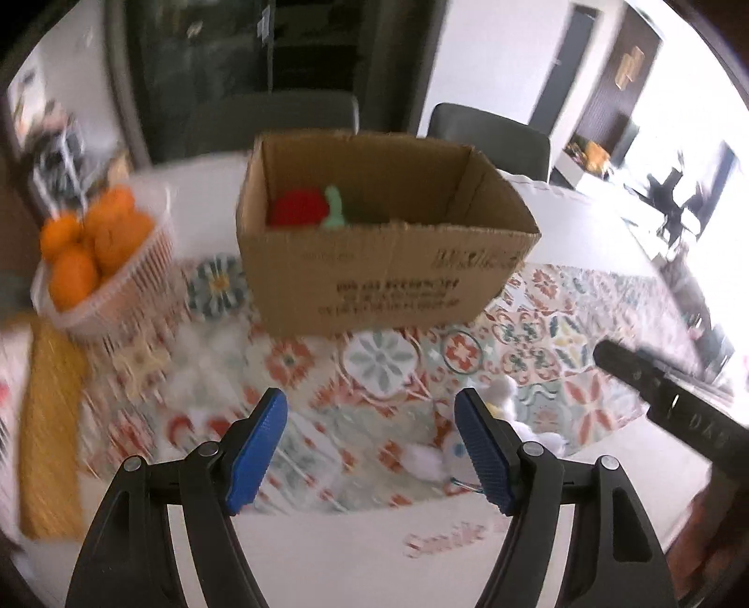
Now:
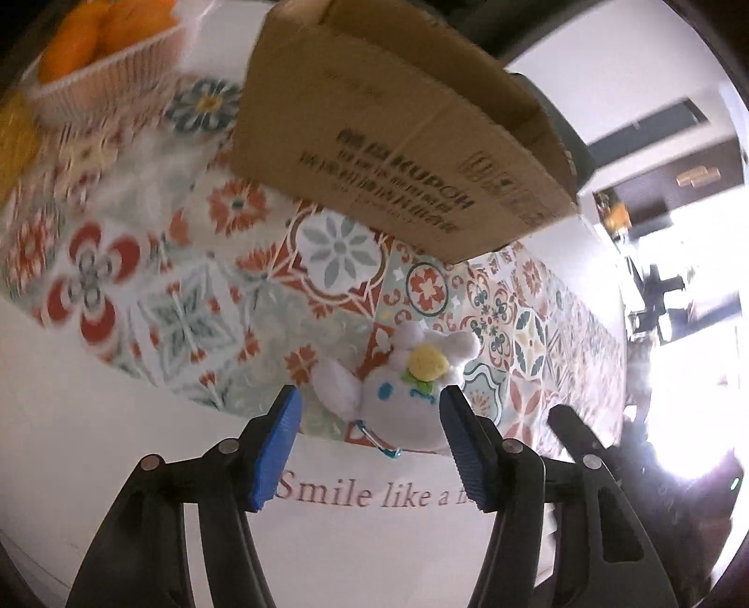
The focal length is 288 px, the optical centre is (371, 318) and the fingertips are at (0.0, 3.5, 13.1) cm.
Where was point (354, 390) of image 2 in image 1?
[437, 457]
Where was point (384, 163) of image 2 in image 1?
[380, 290]
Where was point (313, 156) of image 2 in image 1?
[327, 307]
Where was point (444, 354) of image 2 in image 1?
[490, 402]
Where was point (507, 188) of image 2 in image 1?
[475, 258]
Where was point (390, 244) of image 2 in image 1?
[416, 333]
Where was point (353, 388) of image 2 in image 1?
[436, 456]
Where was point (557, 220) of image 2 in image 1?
[529, 251]
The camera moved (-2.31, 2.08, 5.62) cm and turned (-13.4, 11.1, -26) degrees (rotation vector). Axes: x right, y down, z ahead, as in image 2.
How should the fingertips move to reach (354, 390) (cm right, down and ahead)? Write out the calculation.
Match in image 1: (437, 457)
Lens distortion: large, but it has little effect on this depth
Without the rotation = (437, 457) rotated by (13.4, -11.1, 26) degrees = (332, 384)
Shift in x = 332 - 354 = -22 px
Pixels from centre = 332 - 371 = -39 px
Depth = (focal length · move right - pixels from centre · move ahead) / shift = (288 · (-2.31) - (-39) · 5.62) / (-22) = (-665.28 - (-219.18)) / (-22) = -446.1 / (-22) = 20.3 cm
Right of the camera = (x - centre x) · depth / focal length = (354 - 371) · 20.3 / 288 = -1.2 cm
Down from the camera = (y - centre y) · depth / focal length = (390 - 318) · 20.3 / 288 = 5.1 cm
Offset = (right, down, depth) - fingertips = (-1.2, 5.1, 20.3) - (0.0, 3.5, 13.1) = (-1.2, 1.6, 7.2) cm
Between the fingers? no
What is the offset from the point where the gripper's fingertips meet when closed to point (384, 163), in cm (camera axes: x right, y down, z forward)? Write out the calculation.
Match in image 1: (380, 290)
Lens distortion: too large to triangulate
Depth by eye ≈ 16.9 cm
Right of the camera ≈ 0.9 cm
Down from the camera ≈ -10.1 cm
Offset = (right, down, depth) - fingertips = (0.9, -10.1, 16.9) - (0.0, 3.5, 13.1) = (0.9, -13.6, 3.8) cm
Between the fingers? no
